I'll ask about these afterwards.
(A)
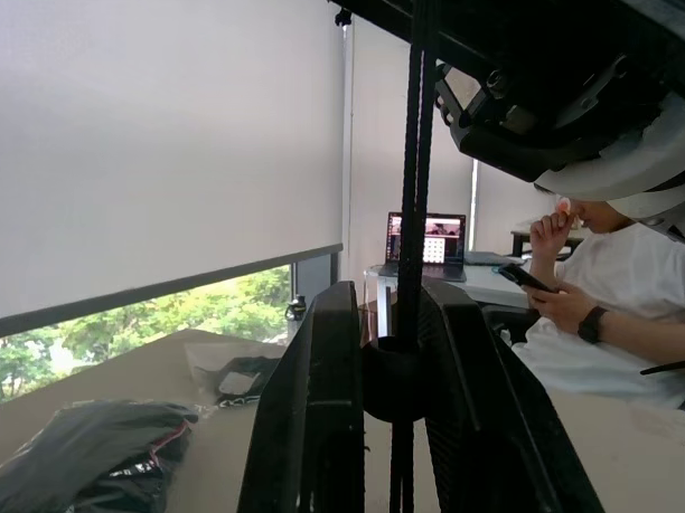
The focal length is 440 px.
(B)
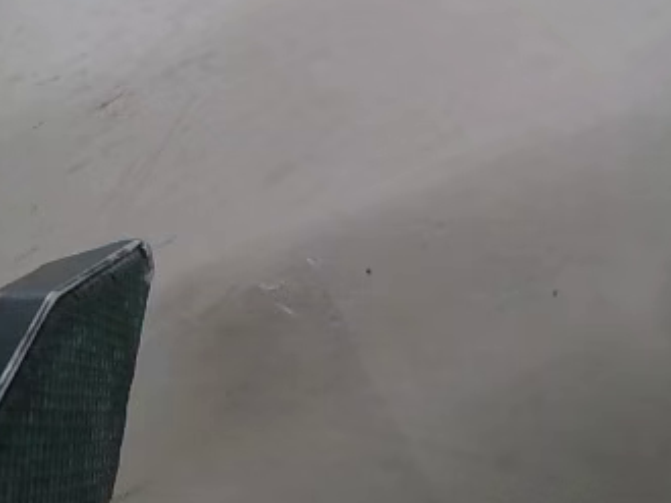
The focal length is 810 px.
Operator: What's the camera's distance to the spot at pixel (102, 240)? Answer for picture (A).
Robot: roughly 72.1 centimeters
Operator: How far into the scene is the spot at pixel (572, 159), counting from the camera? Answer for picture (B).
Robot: roughly 14.2 centimeters
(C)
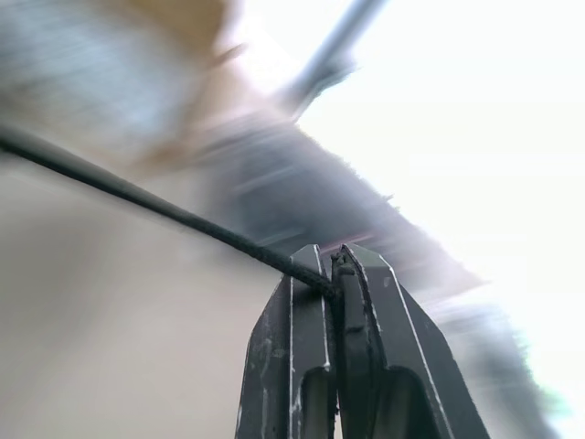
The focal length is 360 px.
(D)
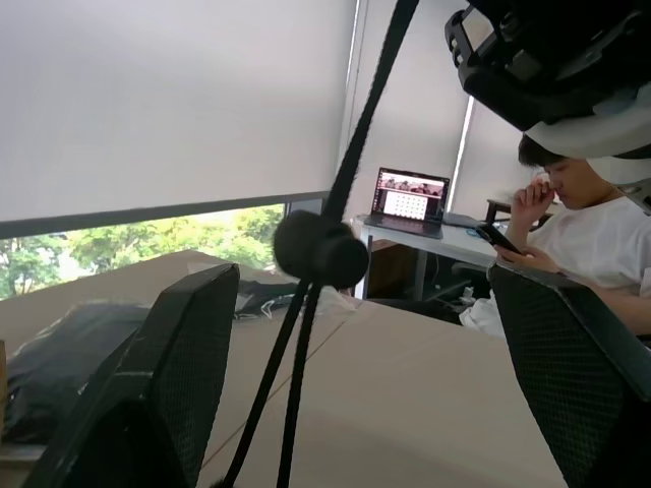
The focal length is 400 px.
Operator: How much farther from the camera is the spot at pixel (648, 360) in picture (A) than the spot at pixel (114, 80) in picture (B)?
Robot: 62.4 centimeters
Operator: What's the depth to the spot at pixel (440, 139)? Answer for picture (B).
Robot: roughly 15.1 centimeters
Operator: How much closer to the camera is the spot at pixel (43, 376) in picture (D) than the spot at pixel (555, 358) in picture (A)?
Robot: 59.9 centimeters
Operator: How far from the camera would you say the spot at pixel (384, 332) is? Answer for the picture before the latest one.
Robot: roughly 6.2 centimeters
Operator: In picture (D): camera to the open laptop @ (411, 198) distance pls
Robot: roughly 153.0 centimeters
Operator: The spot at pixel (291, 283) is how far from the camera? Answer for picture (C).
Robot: roughly 7.5 centimeters
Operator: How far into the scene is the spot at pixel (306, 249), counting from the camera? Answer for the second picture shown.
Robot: roughly 13.5 centimeters
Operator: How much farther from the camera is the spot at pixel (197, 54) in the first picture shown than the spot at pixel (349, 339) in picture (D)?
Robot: 37.4 centimeters
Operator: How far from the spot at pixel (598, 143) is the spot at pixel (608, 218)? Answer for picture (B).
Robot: roughly 2.0 centimeters
